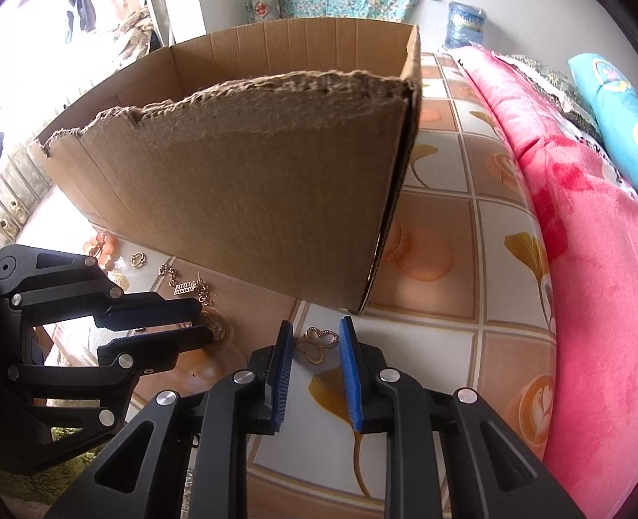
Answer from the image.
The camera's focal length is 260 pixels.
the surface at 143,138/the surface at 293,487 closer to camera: surface at 143,138
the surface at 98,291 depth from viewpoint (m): 0.09
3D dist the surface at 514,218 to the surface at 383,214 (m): 0.15
